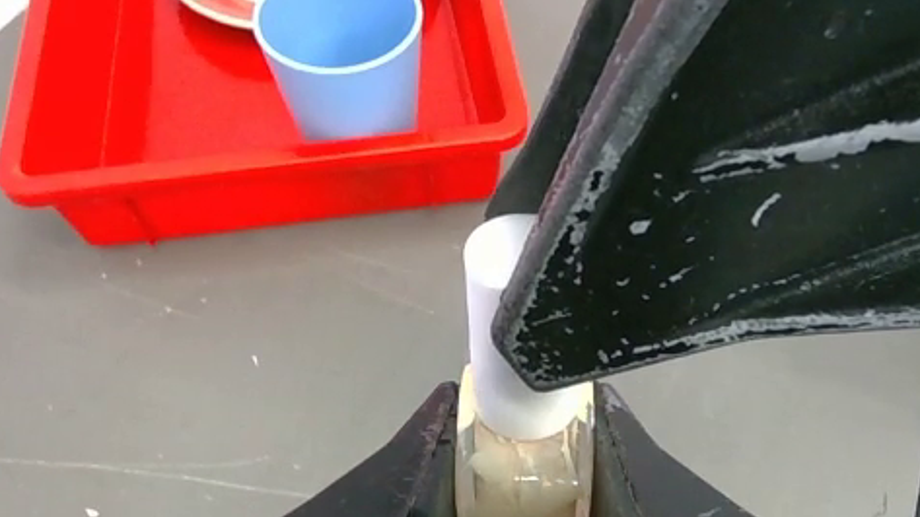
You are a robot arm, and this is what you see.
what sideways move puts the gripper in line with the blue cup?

11 cm left.

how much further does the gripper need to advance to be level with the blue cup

33 cm.

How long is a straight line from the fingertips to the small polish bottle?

4 cm.

